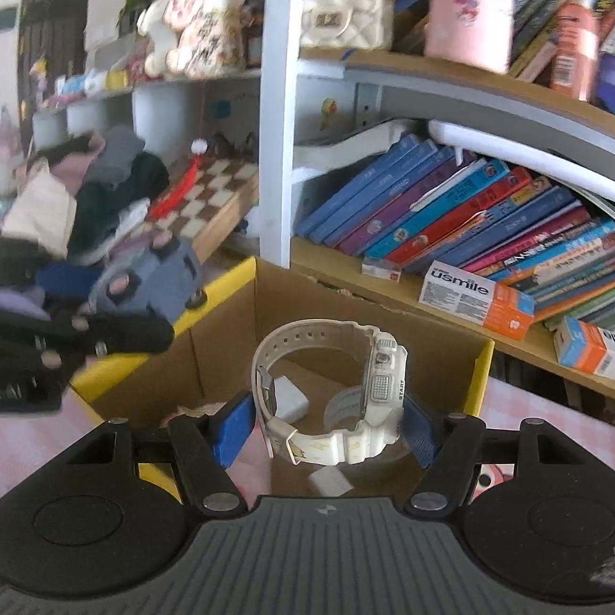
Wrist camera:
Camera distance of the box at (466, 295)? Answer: The box at (466, 295) sits about 15.7 inches away.
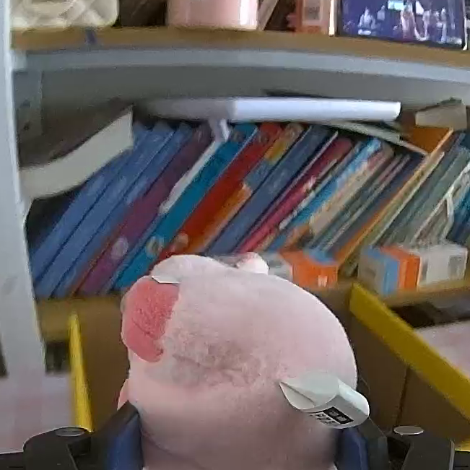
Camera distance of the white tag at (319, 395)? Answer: The white tag at (319, 395) sits about 4.3 inches away.
